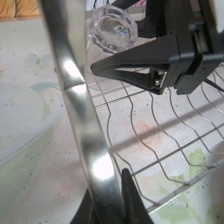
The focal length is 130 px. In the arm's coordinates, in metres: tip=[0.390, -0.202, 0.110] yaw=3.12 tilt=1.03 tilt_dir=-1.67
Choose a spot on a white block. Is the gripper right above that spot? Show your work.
White block: pixel (218, 10)
Going straight down, the gripper lands at: (110, 178)
Gap right in the image ≈ 0.069 m
Gap up in the image ≈ 0.094 m
Image right, in the arm's axes = (cos(yaw), sin(yaw)) = (cos(3.12), sin(3.12)) = (-1.000, 0.022)
Image up, in the arm's axes = (-sin(yaw), cos(yaw)) = (-0.022, -1.000)
Move = gap right · image right + gap up · image up = 0.069 · (-1.000, 0.022) + 0.094 · (-0.022, -1.000) = (-0.071, -0.092) m
New position = tip + move = (0.390, -0.202) + (-0.071, -0.092) = (0.319, -0.294) m
Distance to move = √((-0.071)² + (-0.092)²) = 0.116 m
Lined up (within 0.02 m)? 0.116 ≥ 0.02, so no
